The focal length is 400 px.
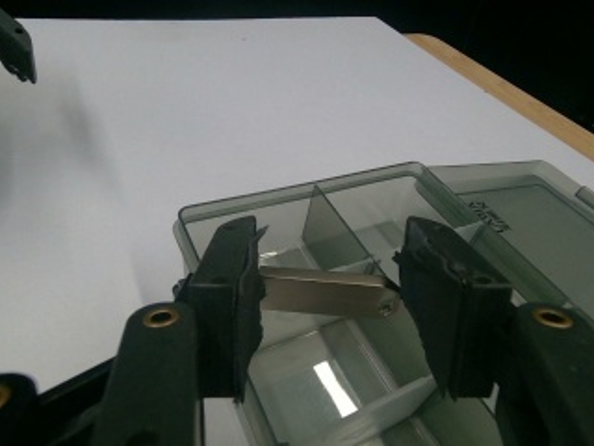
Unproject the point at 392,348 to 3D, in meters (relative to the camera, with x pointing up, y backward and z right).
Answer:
(-0.050, -0.162, 0.038)

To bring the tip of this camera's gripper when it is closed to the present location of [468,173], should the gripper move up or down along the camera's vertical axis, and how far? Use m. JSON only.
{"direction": "up", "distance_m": 0.037}

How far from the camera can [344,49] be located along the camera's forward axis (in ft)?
1.397

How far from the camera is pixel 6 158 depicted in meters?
0.230

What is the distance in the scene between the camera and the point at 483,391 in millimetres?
73

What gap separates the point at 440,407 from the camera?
0.142 m

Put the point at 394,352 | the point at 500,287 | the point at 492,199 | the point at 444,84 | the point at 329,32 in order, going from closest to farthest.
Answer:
the point at 500,287, the point at 394,352, the point at 492,199, the point at 444,84, the point at 329,32

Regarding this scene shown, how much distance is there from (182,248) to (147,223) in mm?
67

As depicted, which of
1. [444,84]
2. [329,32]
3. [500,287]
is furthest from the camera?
[329,32]

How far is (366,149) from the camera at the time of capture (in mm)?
294

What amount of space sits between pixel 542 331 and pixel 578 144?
0.419 metres

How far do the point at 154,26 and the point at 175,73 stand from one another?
0.098 metres

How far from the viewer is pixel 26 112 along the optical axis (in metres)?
0.264

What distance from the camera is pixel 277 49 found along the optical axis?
1.309ft

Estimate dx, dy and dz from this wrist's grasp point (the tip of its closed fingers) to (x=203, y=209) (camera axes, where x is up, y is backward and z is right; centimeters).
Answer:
(1.2, -5.2, -4.7)

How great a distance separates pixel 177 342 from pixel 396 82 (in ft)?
1.235

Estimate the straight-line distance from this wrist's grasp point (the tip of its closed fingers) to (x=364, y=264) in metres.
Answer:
0.049

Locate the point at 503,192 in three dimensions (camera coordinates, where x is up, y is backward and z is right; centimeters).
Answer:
(2.0, -26.2, 13.4)

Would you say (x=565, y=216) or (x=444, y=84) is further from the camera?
(x=444, y=84)

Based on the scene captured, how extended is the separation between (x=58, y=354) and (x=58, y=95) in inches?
8.06

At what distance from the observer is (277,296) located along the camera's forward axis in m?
0.091

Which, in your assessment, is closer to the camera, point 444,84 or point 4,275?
point 4,275

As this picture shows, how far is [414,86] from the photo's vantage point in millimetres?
385

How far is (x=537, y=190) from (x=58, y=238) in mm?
292

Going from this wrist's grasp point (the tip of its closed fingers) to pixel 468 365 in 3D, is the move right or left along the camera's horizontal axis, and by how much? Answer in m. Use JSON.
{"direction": "right", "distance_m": 0.022}

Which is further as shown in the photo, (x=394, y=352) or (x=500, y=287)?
(x=394, y=352)

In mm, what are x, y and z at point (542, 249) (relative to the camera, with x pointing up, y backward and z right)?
(-16, -234, 143)
